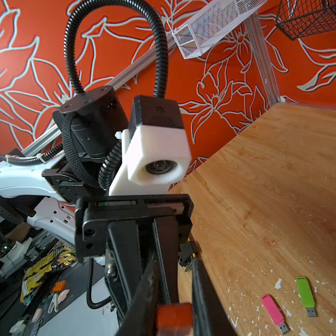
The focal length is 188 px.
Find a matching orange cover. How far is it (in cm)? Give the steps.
Location: (175, 318)
Edges: (156, 319), (192, 319)
Size in pixels = 192 − 156 = 36 px
True size ≈ 1.2 cm
Depth = focal length × true size / size in pixels = 188 × 1.2 / 36 = 6.3 cm
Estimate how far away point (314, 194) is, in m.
0.442
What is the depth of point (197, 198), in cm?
65.2
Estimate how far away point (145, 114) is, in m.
0.124
